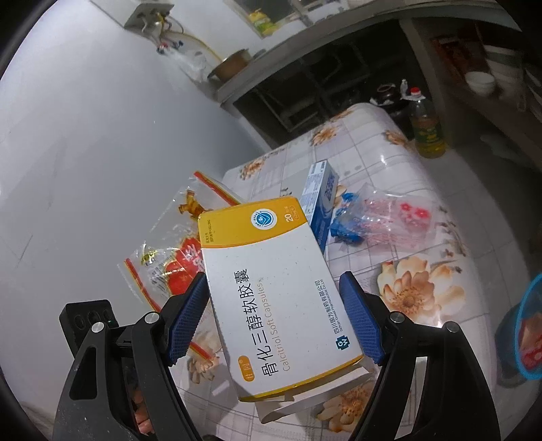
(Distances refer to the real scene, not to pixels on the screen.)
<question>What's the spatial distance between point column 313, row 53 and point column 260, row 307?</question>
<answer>114.9 centimeters.</answer>
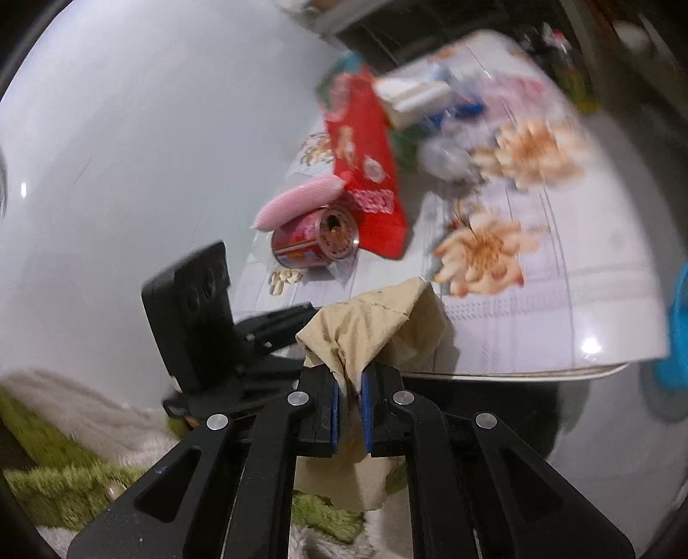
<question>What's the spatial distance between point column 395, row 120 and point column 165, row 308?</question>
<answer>23.5 centimeters.</answer>
